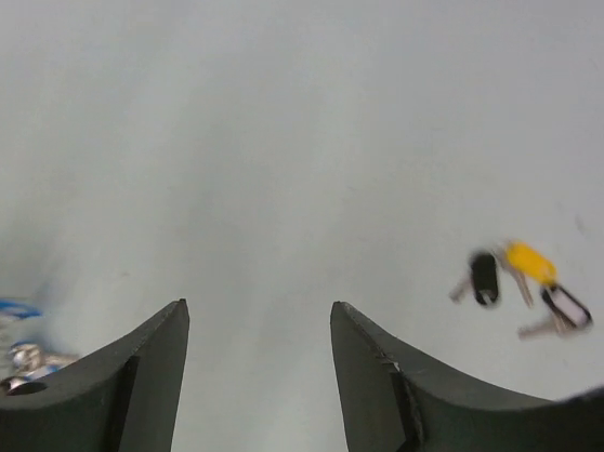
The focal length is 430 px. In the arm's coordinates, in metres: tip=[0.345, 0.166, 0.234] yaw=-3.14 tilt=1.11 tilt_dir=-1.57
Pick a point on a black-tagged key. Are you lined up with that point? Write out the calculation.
Black-tagged key: pixel (559, 300)
Where the gripper would land if lowered vertically: (263, 338)
Gap right in the image ≈ 0.268 m
Gap up in the image ≈ 0.033 m
Image right, in the arm's axes = (cos(yaw), sin(yaw)) = (cos(-3.14), sin(-3.14)) = (-1.000, -0.002)
Image up, in the arm's axes = (-sin(yaw), cos(yaw)) = (0.002, -1.000)
Move = gap right × image right + gap up × image up = 0.268 × (-1.000, -0.002) + 0.033 × (0.002, -1.000) = (-0.268, -0.034) m
Goal = tip + move = (0.345, 0.166) + (-0.268, -0.034) = (0.077, 0.132) m
Distance to move = √((-0.268)² + (-0.034)²) = 0.270 m
Lined up (within 0.02 m)? 0.270 ≥ 0.02, so no
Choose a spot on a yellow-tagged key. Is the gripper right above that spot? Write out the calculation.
Yellow-tagged key: pixel (523, 258)
Where the gripper would land if lowered vertically: (263, 338)
Gap right in the image ≈ 0.237 m
Gap up in the image ≈ 0.070 m
Image right, in the arm's axes = (cos(yaw), sin(yaw)) = (cos(-3.14), sin(-3.14)) = (-1.000, -0.002)
Image up, in the arm's axes = (-sin(yaw), cos(yaw)) = (0.002, -1.000)
Move = gap right × image right + gap up × image up = 0.237 × (-1.000, -0.002) + 0.070 × (0.002, -1.000) = (-0.237, -0.070) m
Goal = tip + move = (0.345, 0.166) + (-0.237, -0.070) = (0.108, 0.096) m
Distance to move = √((-0.237)² + (-0.070)²) = 0.247 m
Lined up (within 0.02 m)? 0.247 ≥ 0.02, so no
